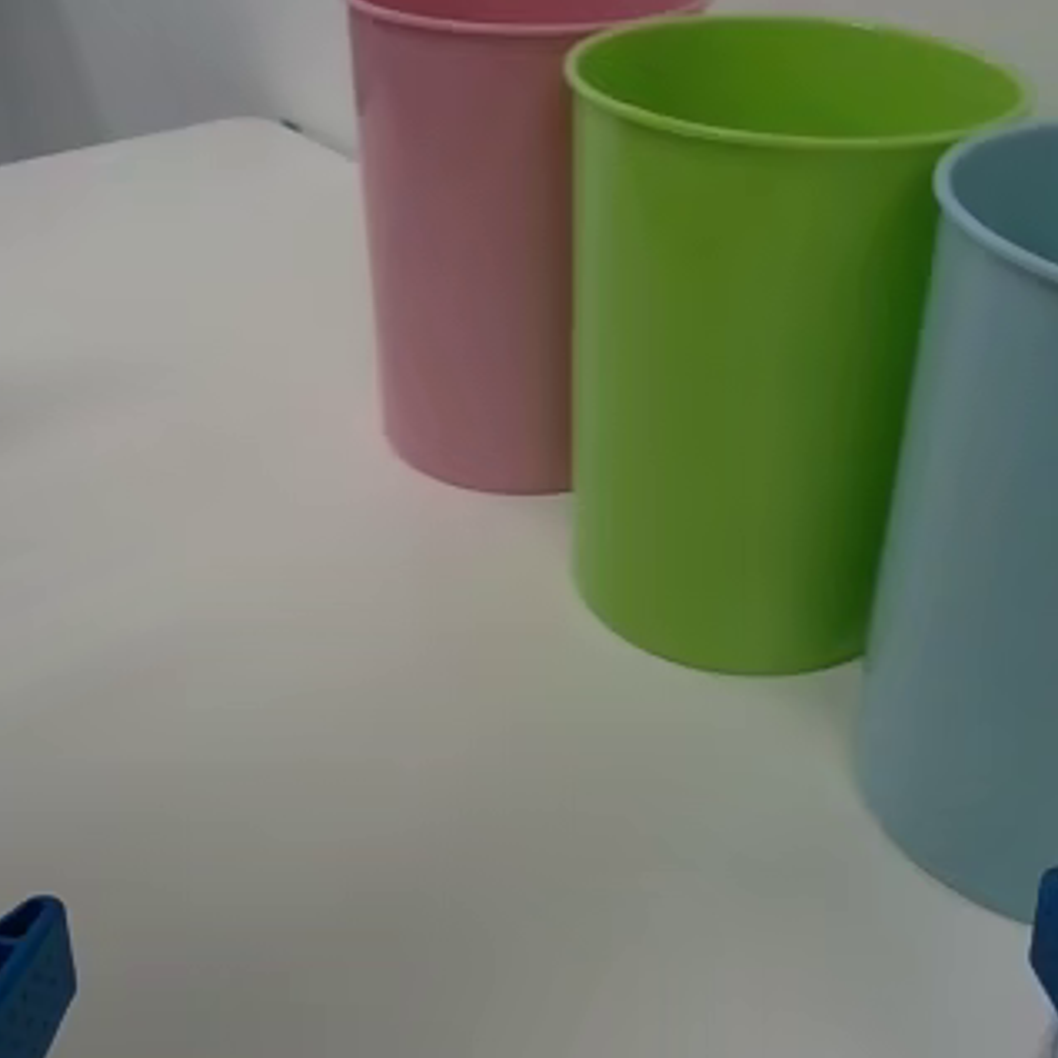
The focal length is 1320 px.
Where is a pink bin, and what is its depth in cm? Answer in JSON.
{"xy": [460, 101], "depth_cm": 53.0}
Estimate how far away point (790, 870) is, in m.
0.45
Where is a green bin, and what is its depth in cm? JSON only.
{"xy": [750, 251], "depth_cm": 42.1}
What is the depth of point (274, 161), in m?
1.03
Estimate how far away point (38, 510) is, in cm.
62.1
